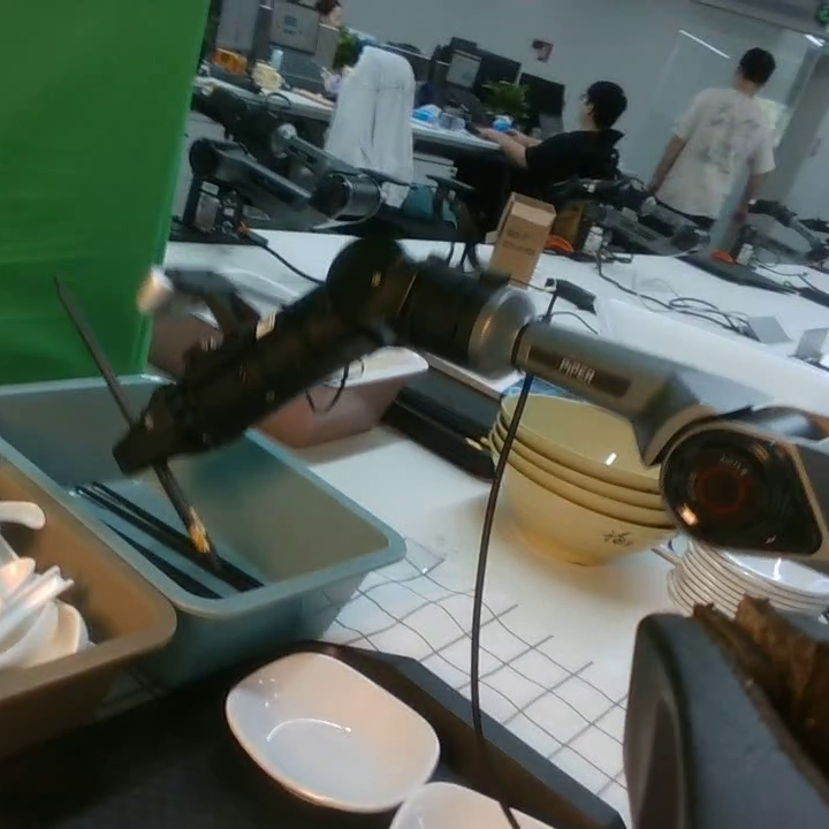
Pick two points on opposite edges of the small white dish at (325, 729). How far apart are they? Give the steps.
Physical span ≈ 12.8 cm
Edge pixels: (246, 677), (411, 792)
Span in the image = √((411 − 246)² + (792 − 677)²) = 201 px
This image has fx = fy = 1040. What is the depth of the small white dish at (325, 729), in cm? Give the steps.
Distance = focal length × physical span ÷ span in the image = 1040 × 12.8 ÷ 201 = 66.2 cm
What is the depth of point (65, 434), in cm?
85.3
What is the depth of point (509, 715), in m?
0.77
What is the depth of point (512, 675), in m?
0.82
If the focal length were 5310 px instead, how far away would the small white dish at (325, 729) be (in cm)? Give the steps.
Distance = focal length × physical span ÷ span in the image = 5310 × 12.8 ÷ 201 = 338.1 cm
